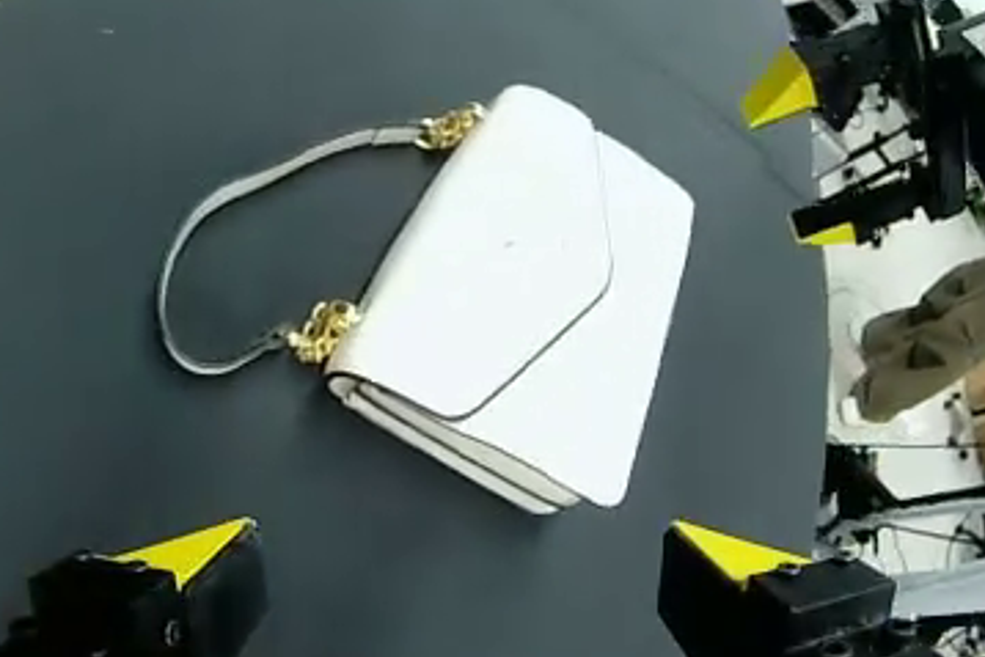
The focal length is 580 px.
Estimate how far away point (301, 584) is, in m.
0.240
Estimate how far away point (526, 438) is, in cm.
24.3
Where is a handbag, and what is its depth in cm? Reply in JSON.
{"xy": [499, 344], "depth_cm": 25.2}
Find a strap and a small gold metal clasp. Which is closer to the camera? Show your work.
Strap: at (438, 133), depth ≈ 33.3 cm
Small gold metal clasp: at (315, 339), depth ≈ 27.0 cm
Depths: 27.0 < 33.3
Closer to the camera: small gold metal clasp
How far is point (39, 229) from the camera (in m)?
0.228
